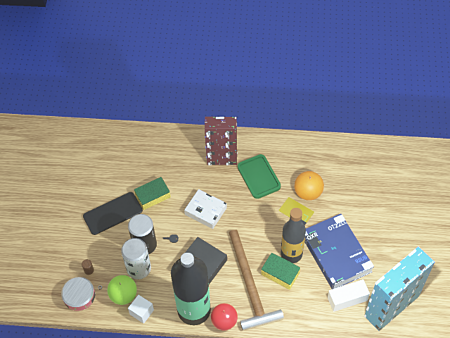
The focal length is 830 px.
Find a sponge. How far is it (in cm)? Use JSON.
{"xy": [152, 193], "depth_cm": 230.8}
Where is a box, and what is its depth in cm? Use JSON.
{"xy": [205, 208], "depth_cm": 228.6}
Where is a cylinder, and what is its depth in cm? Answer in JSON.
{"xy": [87, 267], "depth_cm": 218.5}
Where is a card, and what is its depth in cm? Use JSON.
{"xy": [294, 203], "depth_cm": 232.1}
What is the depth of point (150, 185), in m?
2.321
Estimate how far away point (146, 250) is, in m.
2.125
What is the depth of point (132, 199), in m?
2.330
